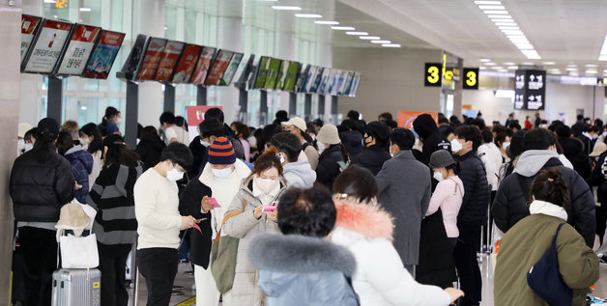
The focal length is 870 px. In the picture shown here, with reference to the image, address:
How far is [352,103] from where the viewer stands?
1167 inches

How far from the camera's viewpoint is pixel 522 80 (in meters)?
36.1

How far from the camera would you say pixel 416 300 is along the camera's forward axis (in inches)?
140

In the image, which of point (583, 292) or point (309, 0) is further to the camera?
point (309, 0)

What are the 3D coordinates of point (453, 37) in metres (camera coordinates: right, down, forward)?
(4.64, -3.58, 26.88)

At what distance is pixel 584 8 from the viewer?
17.6 meters

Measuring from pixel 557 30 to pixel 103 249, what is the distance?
1854 cm

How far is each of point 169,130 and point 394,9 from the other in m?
9.43

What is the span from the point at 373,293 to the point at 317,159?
20.5ft

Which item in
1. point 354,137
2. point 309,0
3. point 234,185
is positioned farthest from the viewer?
point 309,0

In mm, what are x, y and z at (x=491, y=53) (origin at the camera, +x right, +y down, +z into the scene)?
(7255, -3842, 33562)

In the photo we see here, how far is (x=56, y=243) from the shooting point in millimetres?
7043

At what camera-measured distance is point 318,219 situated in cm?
331

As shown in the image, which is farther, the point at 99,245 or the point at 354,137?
the point at 354,137

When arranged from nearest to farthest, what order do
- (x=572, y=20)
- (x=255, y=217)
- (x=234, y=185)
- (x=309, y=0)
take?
(x=255, y=217)
(x=234, y=185)
(x=309, y=0)
(x=572, y=20)

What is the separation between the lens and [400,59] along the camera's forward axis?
28.7m

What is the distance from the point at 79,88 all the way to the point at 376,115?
14.8 meters

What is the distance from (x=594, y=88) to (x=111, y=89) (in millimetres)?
47692

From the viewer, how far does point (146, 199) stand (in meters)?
6.14

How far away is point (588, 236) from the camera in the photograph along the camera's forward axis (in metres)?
6.02

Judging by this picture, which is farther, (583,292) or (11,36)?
(11,36)

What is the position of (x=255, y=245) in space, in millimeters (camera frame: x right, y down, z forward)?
(-183, 354, 3322)

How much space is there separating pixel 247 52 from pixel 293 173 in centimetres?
1634
